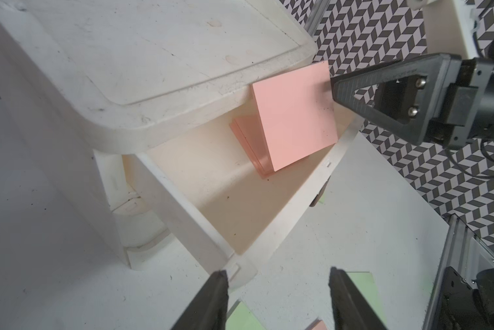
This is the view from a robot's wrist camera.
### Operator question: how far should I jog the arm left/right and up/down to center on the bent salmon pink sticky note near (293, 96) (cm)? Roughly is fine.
Right 2 cm, then up 4 cm

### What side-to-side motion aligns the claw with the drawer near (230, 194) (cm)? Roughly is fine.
Left 4 cm

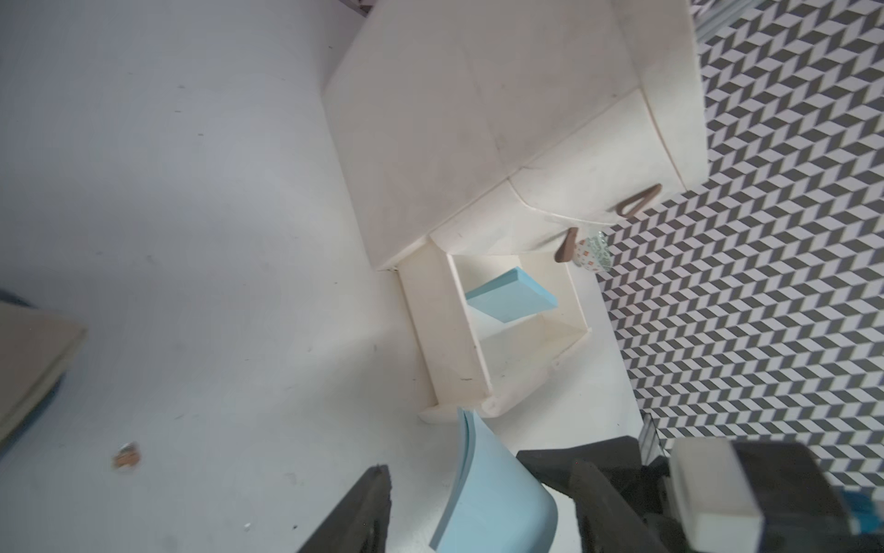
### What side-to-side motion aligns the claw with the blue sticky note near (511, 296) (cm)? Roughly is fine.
Right 5 cm

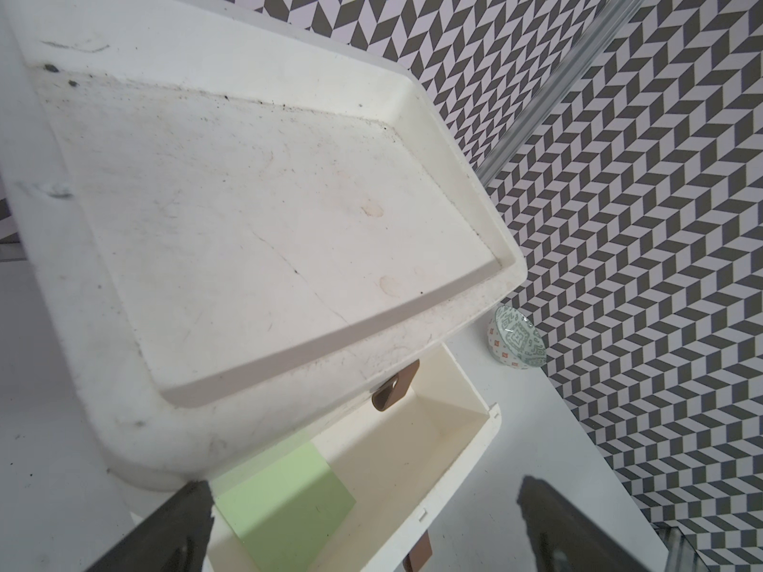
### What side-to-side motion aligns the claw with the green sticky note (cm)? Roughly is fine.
Left 5 cm

